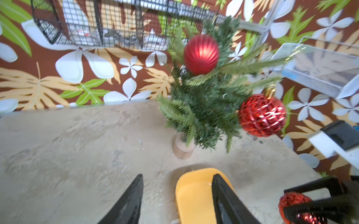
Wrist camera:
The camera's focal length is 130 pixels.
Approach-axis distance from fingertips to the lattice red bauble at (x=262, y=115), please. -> 7.4cm.
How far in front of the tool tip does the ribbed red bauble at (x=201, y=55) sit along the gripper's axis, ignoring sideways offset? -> 13.3cm.
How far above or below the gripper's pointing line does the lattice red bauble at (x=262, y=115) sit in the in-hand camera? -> Up 1.2cm.
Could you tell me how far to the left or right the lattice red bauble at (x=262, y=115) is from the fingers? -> Right 10.4cm.
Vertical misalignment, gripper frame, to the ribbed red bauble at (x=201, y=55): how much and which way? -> Up 7.3cm.
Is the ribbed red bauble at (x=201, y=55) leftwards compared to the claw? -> Nope.
